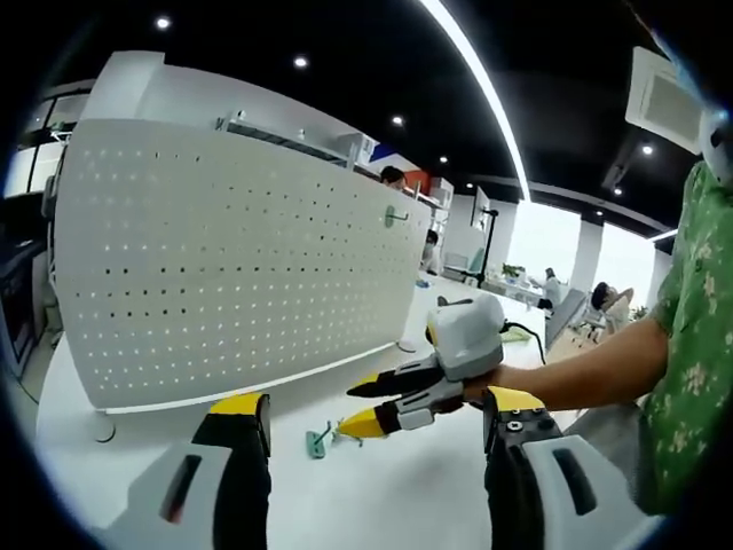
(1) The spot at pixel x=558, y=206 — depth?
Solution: Close to 424.4 cm.
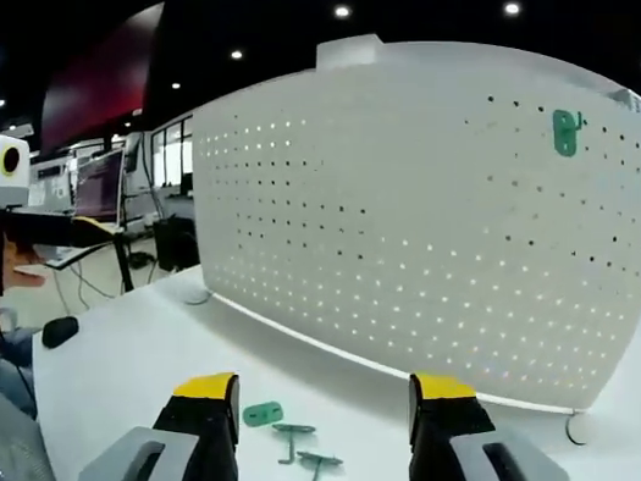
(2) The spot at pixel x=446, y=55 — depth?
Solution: Close to 194.5 cm.
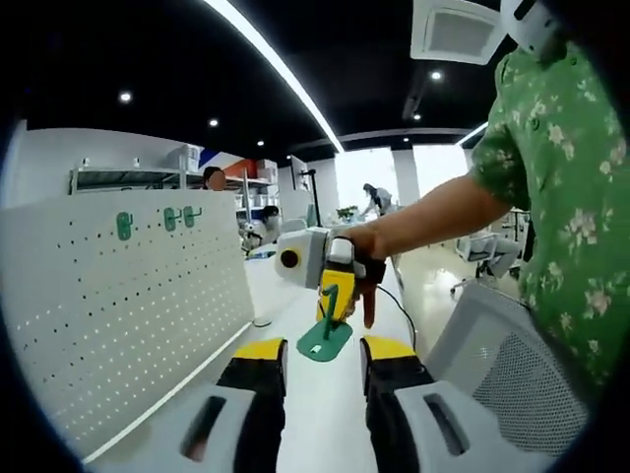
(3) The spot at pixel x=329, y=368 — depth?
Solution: Close to 34.3 cm.
